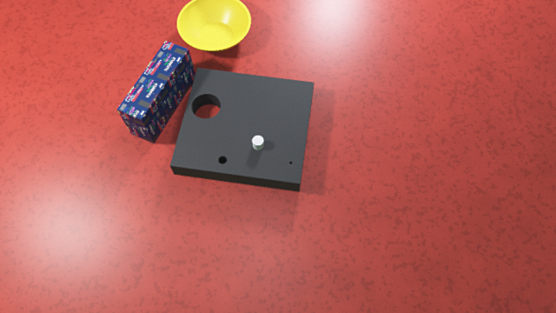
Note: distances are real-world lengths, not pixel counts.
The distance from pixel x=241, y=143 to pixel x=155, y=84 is 0.160 m.
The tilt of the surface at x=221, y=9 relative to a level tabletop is 46°.
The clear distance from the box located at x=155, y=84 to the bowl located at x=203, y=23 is 0.034 m.
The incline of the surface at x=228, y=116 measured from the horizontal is 0°.
